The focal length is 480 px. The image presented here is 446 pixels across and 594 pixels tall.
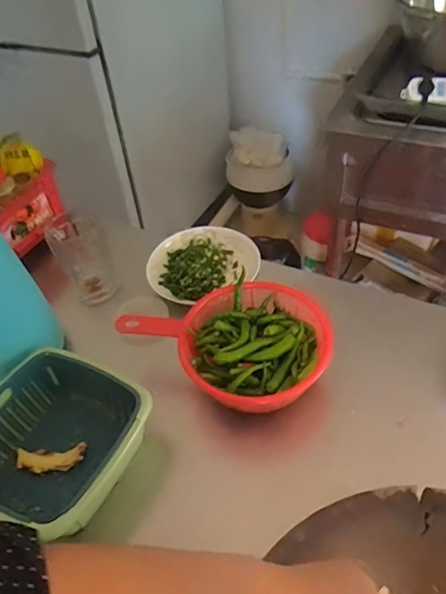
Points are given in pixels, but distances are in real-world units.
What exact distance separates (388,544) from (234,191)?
1.563m

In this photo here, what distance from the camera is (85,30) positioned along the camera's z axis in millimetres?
1205

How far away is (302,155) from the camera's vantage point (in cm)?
194.0

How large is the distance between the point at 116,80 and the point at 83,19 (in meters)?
0.188

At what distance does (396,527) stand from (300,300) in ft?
0.960

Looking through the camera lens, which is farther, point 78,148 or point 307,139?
point 307,139

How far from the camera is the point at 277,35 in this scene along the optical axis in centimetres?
164.9

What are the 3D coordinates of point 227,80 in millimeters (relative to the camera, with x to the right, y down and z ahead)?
(17, -804, 1779)

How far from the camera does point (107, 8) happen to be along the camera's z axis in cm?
122.0

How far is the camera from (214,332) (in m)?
0.632

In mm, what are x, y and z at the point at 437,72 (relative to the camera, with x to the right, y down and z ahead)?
(517, -541, 1153)

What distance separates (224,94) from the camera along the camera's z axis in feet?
5.894

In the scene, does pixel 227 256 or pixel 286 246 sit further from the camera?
pixel 286 246

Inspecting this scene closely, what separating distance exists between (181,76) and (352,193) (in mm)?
771

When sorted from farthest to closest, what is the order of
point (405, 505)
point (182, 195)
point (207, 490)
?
1. point (182, 195)
2. point (207, 490)
3. point (405, 505)

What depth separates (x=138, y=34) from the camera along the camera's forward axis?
1356 mm

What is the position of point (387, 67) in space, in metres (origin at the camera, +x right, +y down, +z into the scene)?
(0.422, -0.590, 1.234)

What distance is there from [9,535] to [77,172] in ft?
4.000

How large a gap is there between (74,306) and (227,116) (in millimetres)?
1309

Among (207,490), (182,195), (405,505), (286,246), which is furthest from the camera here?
(182,195)

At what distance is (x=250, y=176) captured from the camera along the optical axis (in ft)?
5.724

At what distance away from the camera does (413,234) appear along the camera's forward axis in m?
1.537
